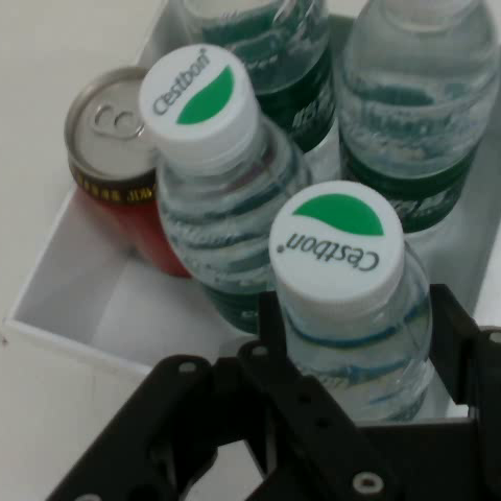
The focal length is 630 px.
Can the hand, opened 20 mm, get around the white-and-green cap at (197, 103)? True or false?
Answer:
False.
